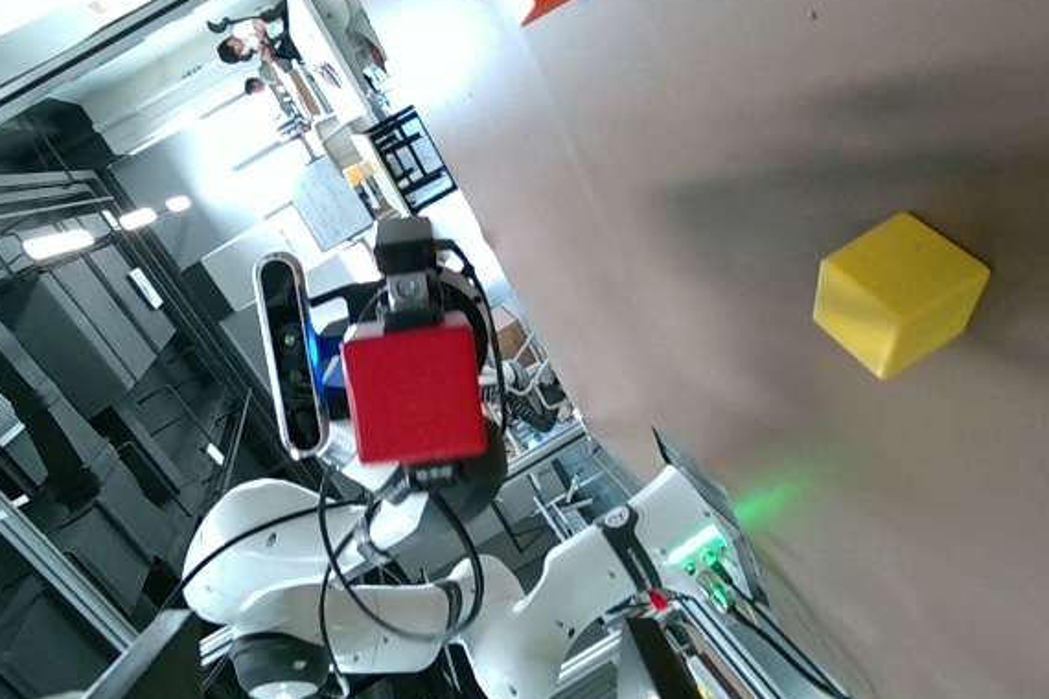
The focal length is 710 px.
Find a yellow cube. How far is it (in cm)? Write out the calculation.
Location: (900, 293)
Edge pixels: (846, 245), (952, 339)
Apparent size = √((952 - 846)² + (339 - 245)²) = 142 px
Actual size ≈ 6.8 cm
Distance = focal length · actual size / apparent size = 710 · 6.8 / 142 = 34.0 cm
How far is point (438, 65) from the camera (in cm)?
102.9
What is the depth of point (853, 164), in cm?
34.9
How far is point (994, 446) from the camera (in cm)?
36.5
